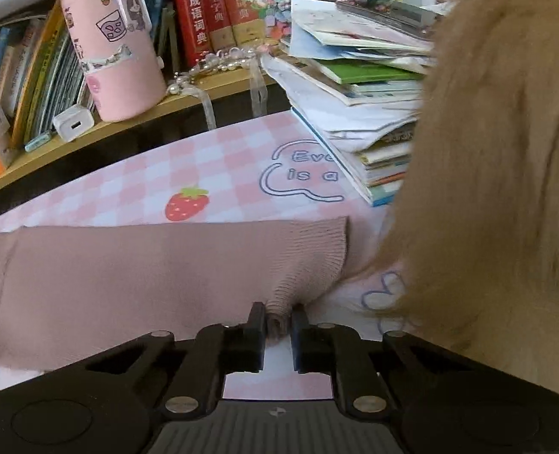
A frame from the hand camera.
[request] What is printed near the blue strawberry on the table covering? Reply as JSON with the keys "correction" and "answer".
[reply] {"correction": "The strawberry is red, not blue.", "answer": "A pale checked pattern surrounds it, and there is a blue outlined drawing to its right."}
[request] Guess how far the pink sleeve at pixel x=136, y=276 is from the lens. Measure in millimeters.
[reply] 205mm
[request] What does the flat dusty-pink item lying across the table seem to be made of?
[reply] Soft fabric
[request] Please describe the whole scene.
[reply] A black gripper reaches in from the bottom toward a dusty-pink piece of fabric on a pale pink, checked surface with printed designs. Behind it is a wooden shelf with books, a pink container and a string of beads, with a messy stack of papers and booklets to the right. A large, blurry tan shape fills much of the right side.
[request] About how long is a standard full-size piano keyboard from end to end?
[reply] A standard 88-key piano keyboard is about 1.2 metres long.
